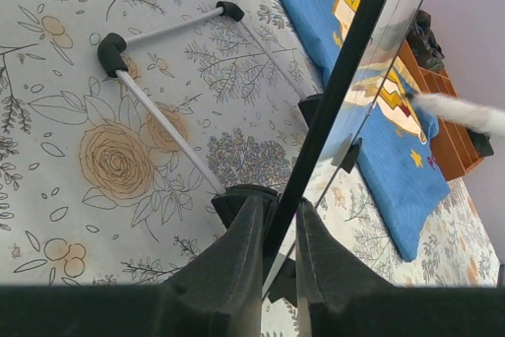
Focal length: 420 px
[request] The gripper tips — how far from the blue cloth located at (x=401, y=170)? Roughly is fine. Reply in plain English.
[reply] The blue cloth located at (x=401, y=170) is 36 cm away.
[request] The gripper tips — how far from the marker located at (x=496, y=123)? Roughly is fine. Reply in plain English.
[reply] The marker located at (x=496, y=123) is 9 cm away.
